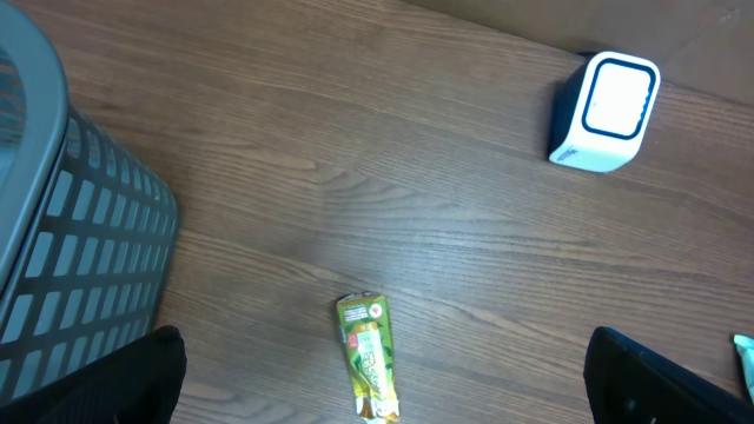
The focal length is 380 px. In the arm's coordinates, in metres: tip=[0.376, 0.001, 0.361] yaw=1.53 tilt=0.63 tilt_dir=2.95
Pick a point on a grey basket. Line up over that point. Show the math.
Grey basket: at (90, 218)
Where the gripper would land: (344, 293)
Offset right in the image ≈ -0.175 m
Offset up in the image ≈ 0.055 m
Image right, in the arm's axes = (cos(yaw), sin(yaw)) = (cos(1.53), sin(1.53)) = (0.041, 0.999)
Image up, in the arm's axes = (-sin(yaw), cos(yaw)) = (-0.999, 0.041)
Move = offset right · image right + offset up · image up = -0.175 · (0.041, 0.999) + 0.055 · (-0.999, 0.041) = (-0.062, -0.173) m
New position = tip + move = (0.376, 0.001) + (-0.062, -0.173) = (0.314, -0.172) m
Distance to move = √((-0.062)² + (-0.173)²) = 0.184 m
Already lined up (within 0.02 m)? 0.184 ≥ 0.02, so no
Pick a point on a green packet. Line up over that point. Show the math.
Green packet: at (362, 306)
Where the gripper would land: (344, 293)
Offset right in the image ≈ 0.019 m
Offset up in the image ≈ -0.013 m
Image right, in the arm's axes = (cos(yaw), sin(yaw)) = (cos(1.53), sin(1.53)) = (0.041, 0.999)
Image up, in the arm's axes = (-sin(yaw), cos(yaw)) = (-0.999, 0.041)
Move = offset right · image right + offset up · image up = 0.019 · (0.041, 0.999) + (-0.013) · (-0.999, 0.041) = (0.014, 0.018) m
New position = tip + move = (0.376, 0.001) + (0.014, 0.018) = (0.390, 0.019) m
Distance to move = √(0.014² + 0.018²) = 0.023 m
Already lined up (within 0.02 m)? 0.023 ≥ 0.02, so no
